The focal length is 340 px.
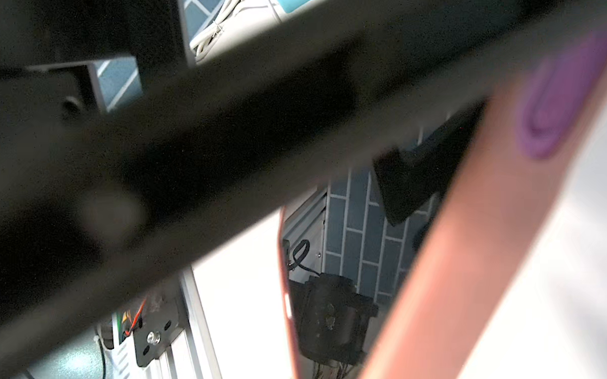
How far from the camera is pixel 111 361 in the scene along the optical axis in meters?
0.38

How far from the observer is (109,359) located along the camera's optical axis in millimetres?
387

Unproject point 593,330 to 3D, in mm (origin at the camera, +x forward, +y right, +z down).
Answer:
(161, 140, 63)

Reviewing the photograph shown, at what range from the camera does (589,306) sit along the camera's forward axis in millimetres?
165

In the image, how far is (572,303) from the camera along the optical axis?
0.554 ft

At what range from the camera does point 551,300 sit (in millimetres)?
174

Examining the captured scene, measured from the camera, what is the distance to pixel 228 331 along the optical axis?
302 mm

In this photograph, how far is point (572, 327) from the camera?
0.543 ft

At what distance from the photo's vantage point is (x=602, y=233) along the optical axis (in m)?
0.17

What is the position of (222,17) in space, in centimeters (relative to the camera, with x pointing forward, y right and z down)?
(53.7, -12.9, -25.5)

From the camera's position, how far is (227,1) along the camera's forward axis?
53.5 cm

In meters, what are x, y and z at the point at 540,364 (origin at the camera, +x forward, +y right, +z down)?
(0.168, 0.119, 0.081)

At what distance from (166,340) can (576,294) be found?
0.33 metres
